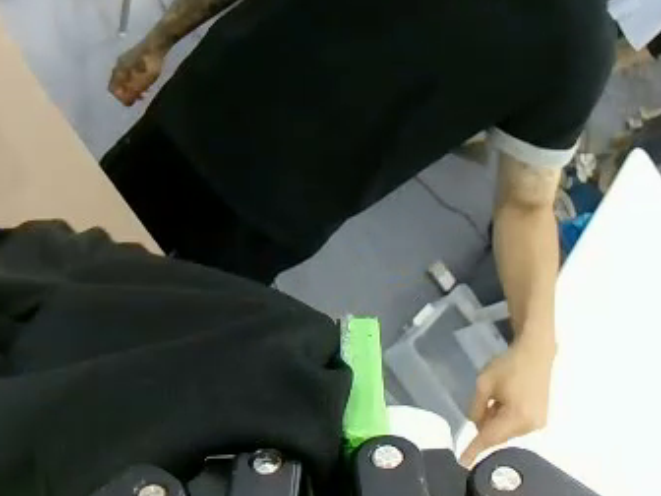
[request] What's the as-the-crow-flies distance from pixel (626, 280) to pixel (433, 223) (feet)? Roughly is fine.
[reply] ~4 ft
[request] Please determine how far apart pixel (467, 241) and pixel (583, 65) are. In feet, please. Roughly is fine.
[reply] ~6 ft
[request] Depth to pixel (433, 223), please. In feet, please. Roughly is fine.
[reply] ~8 ft
[request] Next, the distance between pixel (624, 254) and pixel (534, 439). In feet, please. Roughly is fine.
[reply] ~2 ft
[request] Which is the more faraway one, pixel (626, 280) or pixel (467, 241)?
[reply] pixel (467, 241)
[request] For pixel (583, 65) and pixel (624, 254), which is farther from the camera?
[reply] pixel (624, 254)
